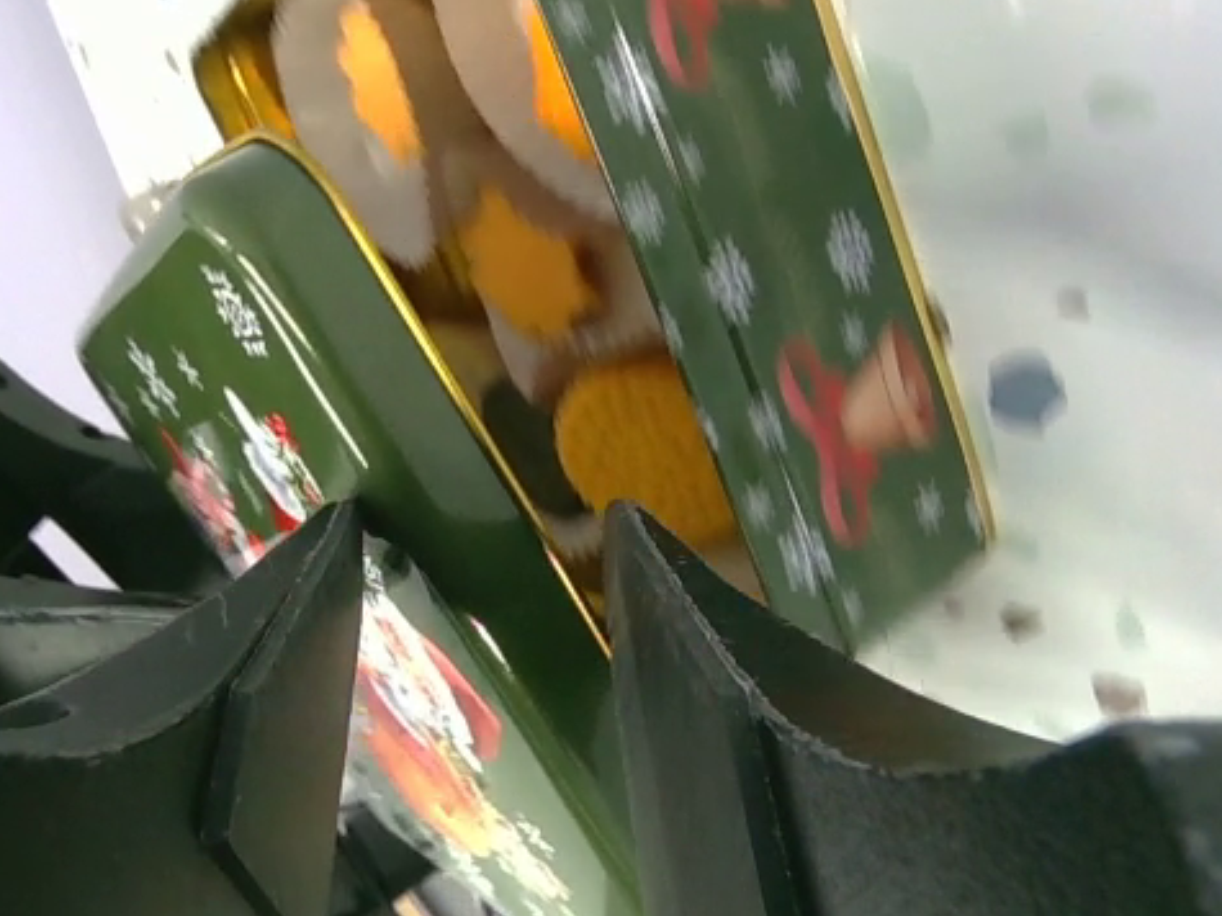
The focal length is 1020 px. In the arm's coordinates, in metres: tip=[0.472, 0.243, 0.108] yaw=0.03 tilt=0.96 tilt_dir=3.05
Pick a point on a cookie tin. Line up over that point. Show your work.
Cookie tin: pixel (780, 207)
Going straight down, the gripper lands at: (481, 523)
Offset right in the image ≈ -0.008 m, ignoring height (the point only appears right of the landing spot because of the viewpoint)
Offset up in the image ≈ 0.025 m
Image right, in the arm's axes = (cos(yaw), sin(yaw)) = (cos(0.03), sin(0.03)) = (1.000, 0.030)
Image up, in the arm's axes = (-sin(yaw), cos(yaw)) = (-0.030, 1.000)
Move = offset right * image right + offset up * image up = -0.008 * (1.000, 0.030) + 0.025 * (-0.030, 1.000) = (-0.009, 0.025) m
Goal = tip + move = (0.472, 0.243) + (-0.009, 0.025) = (0.463, 0.268) m
Length of the move = sqrt((-0.009)^2 + 0.025^2) = 0.027 m
Lined up already (within 0.02 m)? 0.027 >= 0.02, so no
